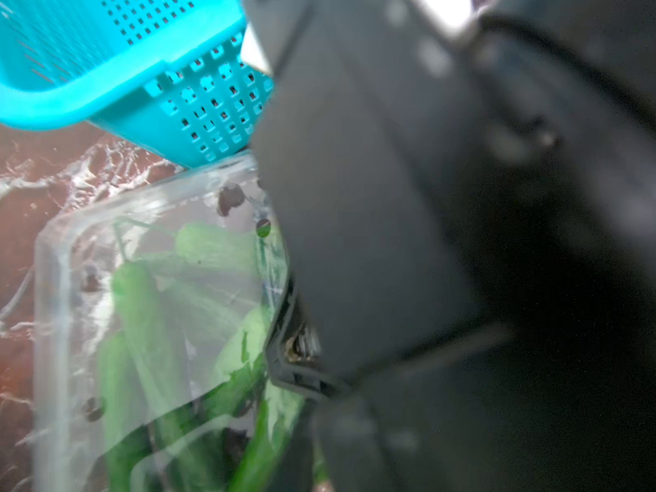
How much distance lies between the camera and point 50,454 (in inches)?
6.54

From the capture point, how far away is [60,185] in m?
0.218

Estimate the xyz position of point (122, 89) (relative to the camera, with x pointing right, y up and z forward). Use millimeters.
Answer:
(-71, 51, 98)

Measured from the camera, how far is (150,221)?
0.663 feet

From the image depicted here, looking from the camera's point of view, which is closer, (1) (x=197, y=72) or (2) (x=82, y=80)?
(2) (x=82, y=80)

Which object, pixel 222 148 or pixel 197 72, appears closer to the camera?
pixel 197 72

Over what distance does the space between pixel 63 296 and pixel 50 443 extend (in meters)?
0.082

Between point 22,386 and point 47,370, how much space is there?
0.055 ft

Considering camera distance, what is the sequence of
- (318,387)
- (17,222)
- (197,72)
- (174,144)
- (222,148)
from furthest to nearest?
(17,222)
(222,148)
(174,144)
(197,72)
(318,387)

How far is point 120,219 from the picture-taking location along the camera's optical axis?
20.5 centimetres

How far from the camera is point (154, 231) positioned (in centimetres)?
19.9

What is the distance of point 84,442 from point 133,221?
0.426ft

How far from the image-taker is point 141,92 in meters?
0.116

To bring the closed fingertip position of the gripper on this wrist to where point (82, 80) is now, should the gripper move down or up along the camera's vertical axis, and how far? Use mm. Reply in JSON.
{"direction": "up", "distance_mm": 104}

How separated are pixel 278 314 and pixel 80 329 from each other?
171 mm

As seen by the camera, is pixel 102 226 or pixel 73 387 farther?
pixel 102 226

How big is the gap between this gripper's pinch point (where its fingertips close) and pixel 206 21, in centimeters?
13.4

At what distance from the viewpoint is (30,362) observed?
182 millimetres

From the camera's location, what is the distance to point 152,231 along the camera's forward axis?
19.9 centimetres

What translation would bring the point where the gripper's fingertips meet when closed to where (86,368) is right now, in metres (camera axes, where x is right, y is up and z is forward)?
(-0.154, -0.022, 0.082)

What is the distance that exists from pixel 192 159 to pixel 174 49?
9.0 centimetres

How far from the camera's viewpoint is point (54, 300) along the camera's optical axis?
19.2 cm

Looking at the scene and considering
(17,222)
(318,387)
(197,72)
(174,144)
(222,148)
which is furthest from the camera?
(17,222)

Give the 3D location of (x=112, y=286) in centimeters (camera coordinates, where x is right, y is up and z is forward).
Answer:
(-14.3, -2.5, 18.7)

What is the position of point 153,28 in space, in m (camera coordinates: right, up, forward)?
(-0.155, 0.181, 0.250)

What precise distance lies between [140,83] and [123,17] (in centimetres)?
23.4
